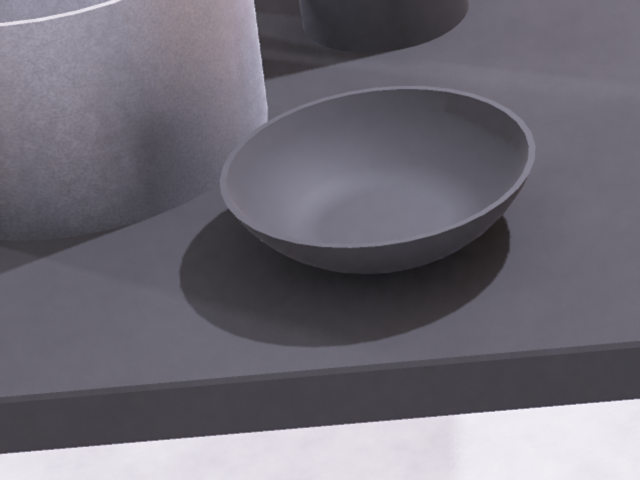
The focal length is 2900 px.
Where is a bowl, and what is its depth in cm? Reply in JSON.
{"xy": [379, 177], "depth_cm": 136.4}
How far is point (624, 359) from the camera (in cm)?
123.2
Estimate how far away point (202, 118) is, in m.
1.367
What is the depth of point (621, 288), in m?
1.266
